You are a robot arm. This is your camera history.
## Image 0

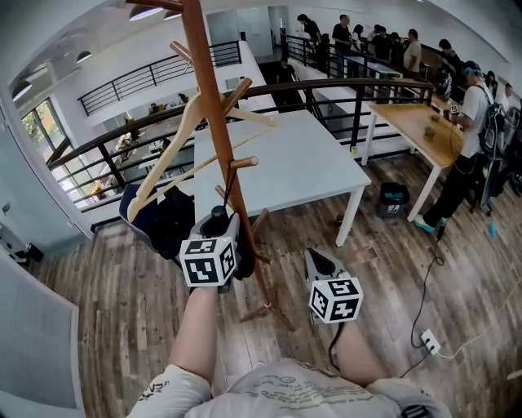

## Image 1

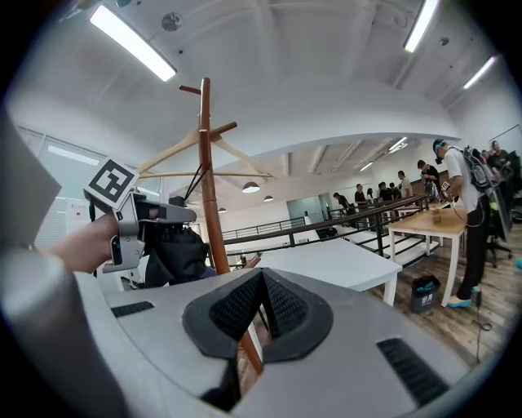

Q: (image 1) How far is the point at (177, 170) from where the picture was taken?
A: Around 7 feet.
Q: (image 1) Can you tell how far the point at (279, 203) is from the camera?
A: Around 22 feet.
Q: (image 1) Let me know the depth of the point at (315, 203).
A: Around 21 feet.
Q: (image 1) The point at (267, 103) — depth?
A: Around 6 feet.
